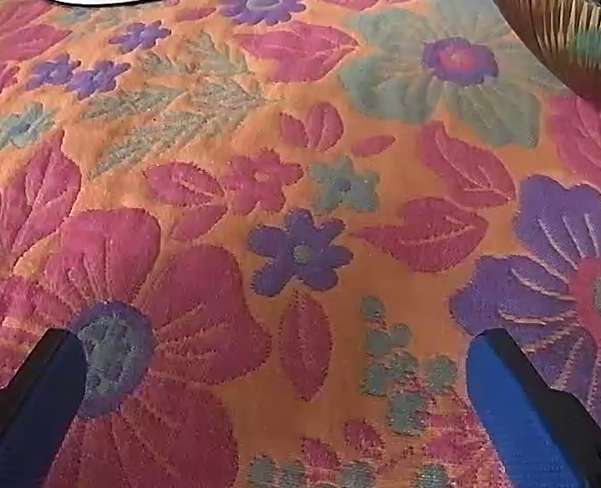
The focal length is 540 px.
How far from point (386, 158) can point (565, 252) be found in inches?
2.96

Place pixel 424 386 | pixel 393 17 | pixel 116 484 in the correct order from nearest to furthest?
pixel 116 484 → pixel 424 386 → pixel 393 17

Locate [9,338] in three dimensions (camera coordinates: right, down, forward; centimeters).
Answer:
(-8.7, 3.0, 14.6)

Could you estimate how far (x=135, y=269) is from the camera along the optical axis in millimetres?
166

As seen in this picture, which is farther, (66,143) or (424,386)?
(66,143)

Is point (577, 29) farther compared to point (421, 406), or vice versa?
point (577, 29)

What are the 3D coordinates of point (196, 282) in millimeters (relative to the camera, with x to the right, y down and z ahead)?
(-31, 12, 163)

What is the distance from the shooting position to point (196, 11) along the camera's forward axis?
272 mm

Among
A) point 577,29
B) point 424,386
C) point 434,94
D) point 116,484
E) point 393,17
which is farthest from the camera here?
point 393,17

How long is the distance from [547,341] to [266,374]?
0.084 meters

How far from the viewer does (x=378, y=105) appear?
8.78 inches

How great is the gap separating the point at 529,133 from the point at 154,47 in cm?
18.0

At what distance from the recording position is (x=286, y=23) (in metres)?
0.267

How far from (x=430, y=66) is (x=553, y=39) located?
7.1 centimetres

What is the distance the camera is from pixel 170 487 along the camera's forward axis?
0.123 meters

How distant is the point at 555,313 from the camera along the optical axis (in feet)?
0.518

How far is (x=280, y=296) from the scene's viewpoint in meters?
0.161

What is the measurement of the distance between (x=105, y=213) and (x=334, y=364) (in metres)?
0.094

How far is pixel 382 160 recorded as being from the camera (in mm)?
201

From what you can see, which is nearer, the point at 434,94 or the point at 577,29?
the point at 577,29

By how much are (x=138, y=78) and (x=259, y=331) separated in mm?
140

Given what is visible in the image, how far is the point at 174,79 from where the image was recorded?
23.2cm

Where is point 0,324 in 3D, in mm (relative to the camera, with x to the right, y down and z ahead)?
(-92, 27, 149)
